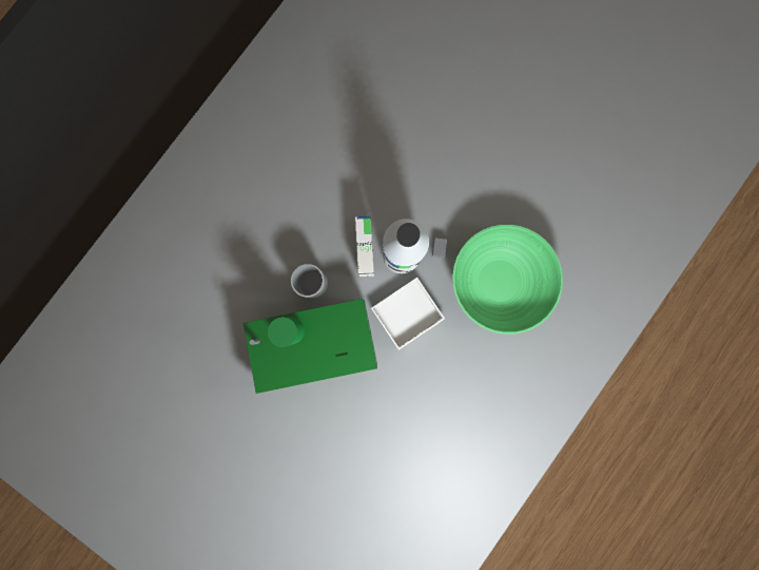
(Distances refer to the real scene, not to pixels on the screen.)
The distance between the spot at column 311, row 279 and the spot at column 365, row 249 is 12 centimeters.
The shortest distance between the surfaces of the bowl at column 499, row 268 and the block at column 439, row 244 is 3 centimeters.
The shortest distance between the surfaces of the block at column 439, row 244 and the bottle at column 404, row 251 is 2 centimeters.
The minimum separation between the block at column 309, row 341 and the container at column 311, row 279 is 2 centimeters.
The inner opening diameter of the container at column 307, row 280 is 5 centimeters.
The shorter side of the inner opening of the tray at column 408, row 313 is 8 centimeters.
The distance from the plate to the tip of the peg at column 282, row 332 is 6 centimeters.
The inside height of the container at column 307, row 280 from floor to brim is 6 centimeters.
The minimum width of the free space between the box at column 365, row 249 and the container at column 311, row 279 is 5 centimeters.
